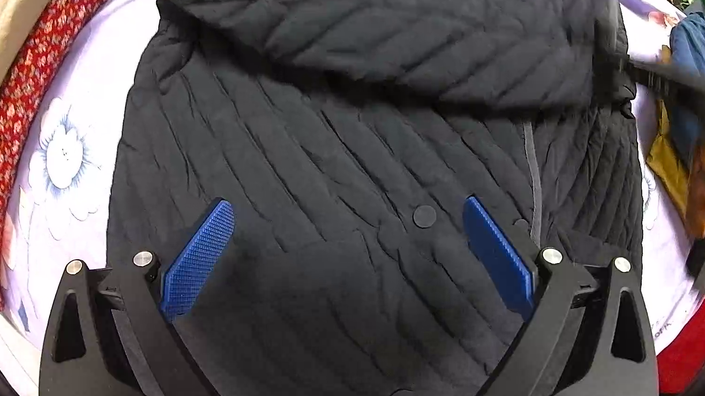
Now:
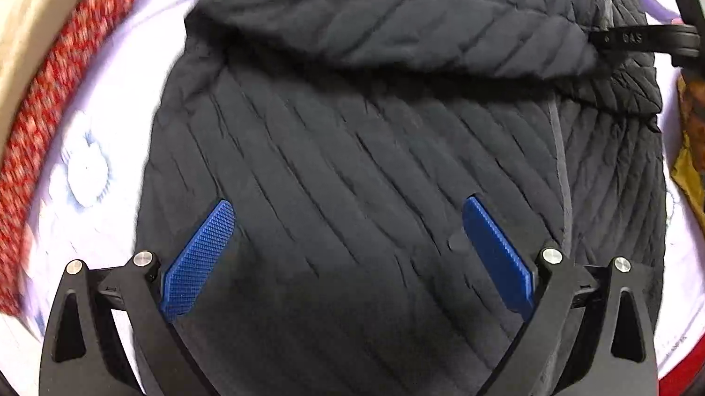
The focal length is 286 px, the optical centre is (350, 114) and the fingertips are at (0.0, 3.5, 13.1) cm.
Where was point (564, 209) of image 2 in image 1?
[533, 188]
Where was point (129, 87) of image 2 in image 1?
[105, 72]
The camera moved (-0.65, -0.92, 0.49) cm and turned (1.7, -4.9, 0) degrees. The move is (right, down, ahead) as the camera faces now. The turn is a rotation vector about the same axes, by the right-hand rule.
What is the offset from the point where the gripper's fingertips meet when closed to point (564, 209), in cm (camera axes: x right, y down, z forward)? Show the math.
Same point in image 1: (533, 188)
Lens distortion: too large to triangulate
Depth by eye ~ 16.3 cm
Right of the camera ~ 16.3 cm
Down from the camera ~ 7.2 cm
From the fingertips = (right, down, depth) - fingertips = (16.3, 7.2, 16.3) - (0.0, 3.5, 13.1) = (16.3, 3.7, 3.2) cm
Would the fingertips close on that exact spot? no
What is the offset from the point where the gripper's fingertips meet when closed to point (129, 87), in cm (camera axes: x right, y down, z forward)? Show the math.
Same point in image 1: (105, 72)
Lens distortion: too large to triangulate
Depth by eye ~ 23.5 cm
Right of the camera ~ -23.4 cm
Down from the camera ~ -2.8 cm
From the fingertips = (right, down, depth) - fingertips = (-23.4, -2.8, 23.5) - (0.0, 3.5, 13.1) = (-23.4, -6.3, 10.4) cm
Would the fingertips close on that exact spot? no
